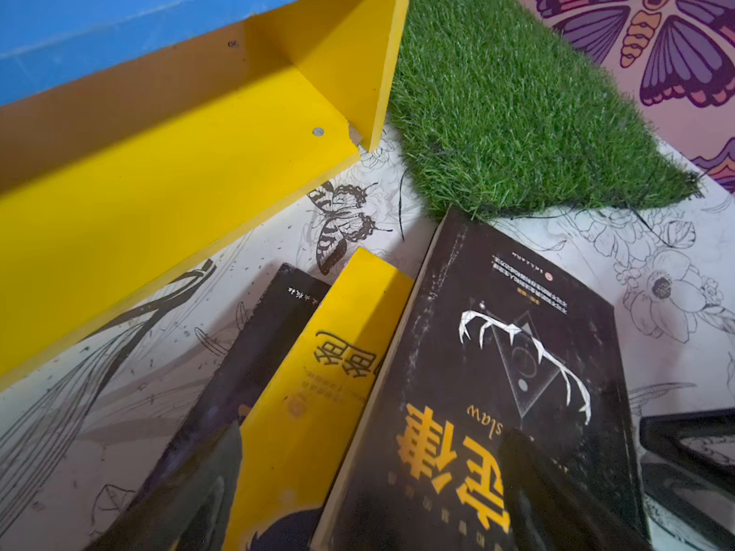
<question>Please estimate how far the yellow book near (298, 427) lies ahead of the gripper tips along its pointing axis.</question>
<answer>34 mm</answer>
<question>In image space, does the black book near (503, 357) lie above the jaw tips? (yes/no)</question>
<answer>yes</answer>
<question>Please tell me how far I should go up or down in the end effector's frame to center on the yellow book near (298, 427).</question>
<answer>34 mm down</answer>
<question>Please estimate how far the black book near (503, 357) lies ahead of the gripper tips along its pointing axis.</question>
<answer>73 mm</answer>
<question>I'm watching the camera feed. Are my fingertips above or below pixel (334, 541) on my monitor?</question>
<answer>above</answer>
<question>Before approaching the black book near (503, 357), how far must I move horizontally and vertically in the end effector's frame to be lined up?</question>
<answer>79 mm right, 32 mm down</answer>
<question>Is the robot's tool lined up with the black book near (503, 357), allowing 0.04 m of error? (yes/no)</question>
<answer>no</answer>
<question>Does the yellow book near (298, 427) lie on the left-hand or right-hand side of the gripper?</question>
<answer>left</answer>
